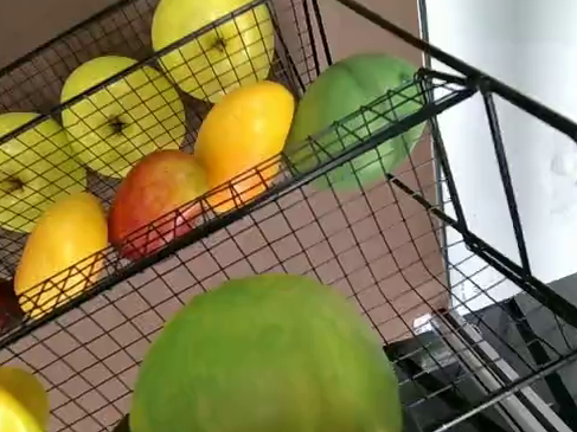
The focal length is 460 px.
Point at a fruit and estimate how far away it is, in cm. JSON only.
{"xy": [265, 410], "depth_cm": 10.6}
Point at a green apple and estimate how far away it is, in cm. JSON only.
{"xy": [132, 118], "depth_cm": 41.0}
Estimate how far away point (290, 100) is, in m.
0.32
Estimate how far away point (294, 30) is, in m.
0.49
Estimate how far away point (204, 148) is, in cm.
33.9
